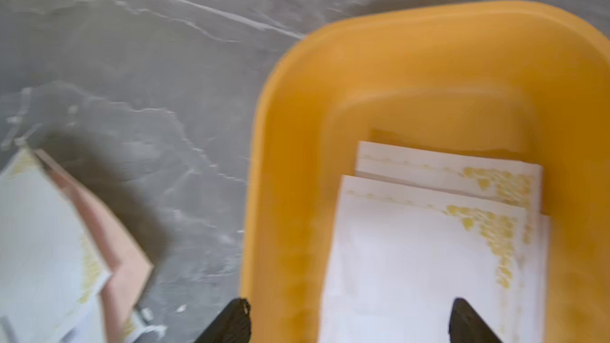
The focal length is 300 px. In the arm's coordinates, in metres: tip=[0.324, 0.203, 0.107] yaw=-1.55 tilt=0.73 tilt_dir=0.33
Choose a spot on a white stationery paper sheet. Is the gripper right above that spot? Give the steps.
White stationery paper sheet: pixel (423, 248)
Spot straight below the gripper: (383, 269)
Offset right in the image ≈ 0.023 m
Offset up in the image ≈ 0.012 m
Image right, in the arm's axes = (cos(yaw), sin(yaw)) = (cos(-1.55), sin(-1.55)) = (0.021, -1.000)
Image up, in the arm's axes = (-sin(yaw), cos(yaw)) = (1.000, 0.021)
Move = offset right · image right + offset up · image up = 0.023 · (0.021, -1.000) + 0.012 · (1.000, 0.021) = (0.012, -0.023) m
New position = tip + move = (0.324, 0.203) + (0.012, -0.023) = (0.336, 0.180) m
Length of the move = √(0.012² + (-0.023)²) = 0.026 m
Lined up (within 0.02 m)? 0.026 ≥ 0.02, so no
